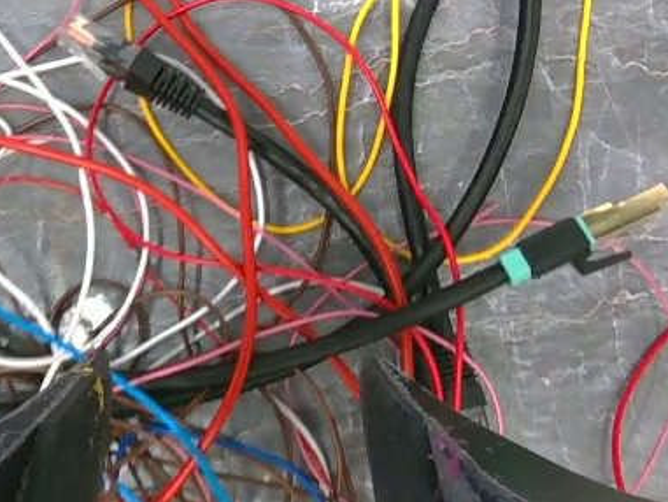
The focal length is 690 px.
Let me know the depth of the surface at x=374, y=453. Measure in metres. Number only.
0.131
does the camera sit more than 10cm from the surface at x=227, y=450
yes
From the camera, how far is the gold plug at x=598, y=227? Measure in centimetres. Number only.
18.0
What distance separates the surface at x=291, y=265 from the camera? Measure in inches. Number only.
8.2
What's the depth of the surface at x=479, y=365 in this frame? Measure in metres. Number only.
0.212
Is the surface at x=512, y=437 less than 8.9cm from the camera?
no
